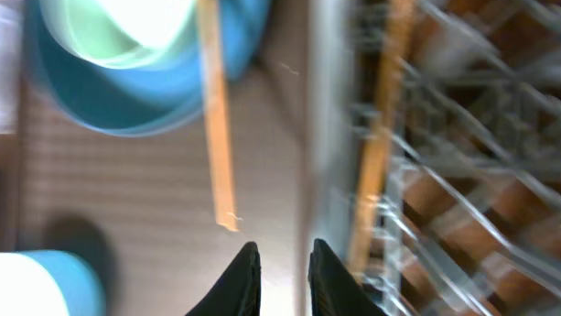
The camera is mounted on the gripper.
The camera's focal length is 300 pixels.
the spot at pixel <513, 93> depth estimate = 183 millimeters.
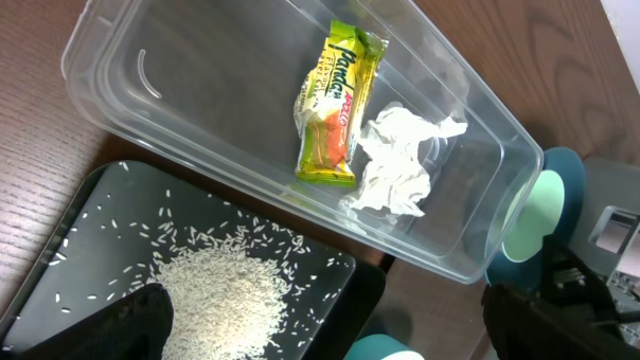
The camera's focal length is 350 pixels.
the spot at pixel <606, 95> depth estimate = 519 millimeters.
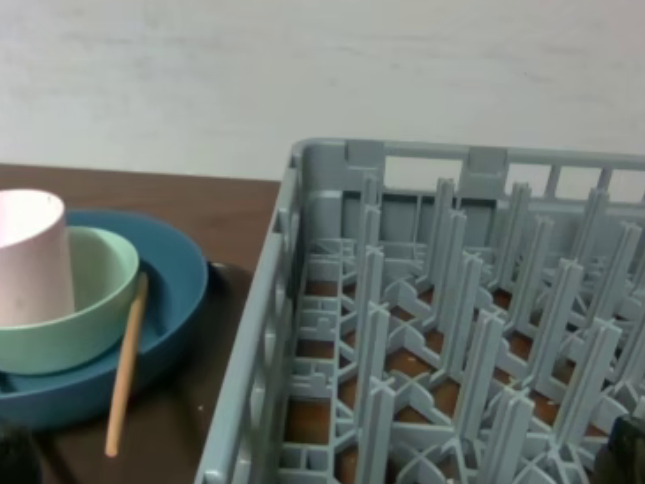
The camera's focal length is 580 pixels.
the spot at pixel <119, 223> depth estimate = 415 millimeters.
